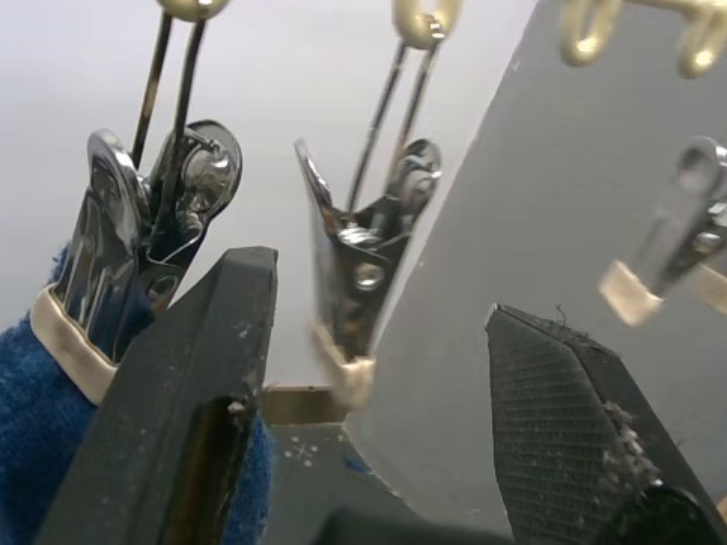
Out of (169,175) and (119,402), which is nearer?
(119,402)

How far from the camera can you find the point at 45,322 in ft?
0.414

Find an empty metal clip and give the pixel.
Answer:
(360,283)

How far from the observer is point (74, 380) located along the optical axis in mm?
126

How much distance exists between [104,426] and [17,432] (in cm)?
8.6

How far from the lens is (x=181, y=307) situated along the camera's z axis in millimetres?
78

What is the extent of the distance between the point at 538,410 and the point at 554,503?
0.013 metres

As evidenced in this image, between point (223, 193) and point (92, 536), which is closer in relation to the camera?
point (92, 536)

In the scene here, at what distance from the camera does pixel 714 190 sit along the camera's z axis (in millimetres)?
193

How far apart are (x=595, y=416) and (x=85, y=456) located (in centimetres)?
5.8

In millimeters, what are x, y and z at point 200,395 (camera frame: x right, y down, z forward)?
(-18, 13, 64)

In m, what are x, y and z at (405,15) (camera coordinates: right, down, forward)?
(0.010, -0.061, 0.139)

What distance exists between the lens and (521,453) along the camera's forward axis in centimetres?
8.6

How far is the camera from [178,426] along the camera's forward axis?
0.198 feet

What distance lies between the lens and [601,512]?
0.068 m

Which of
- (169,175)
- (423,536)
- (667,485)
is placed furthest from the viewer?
(169,175)

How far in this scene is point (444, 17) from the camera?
0.466 ft

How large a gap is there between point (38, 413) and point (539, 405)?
0.352ft
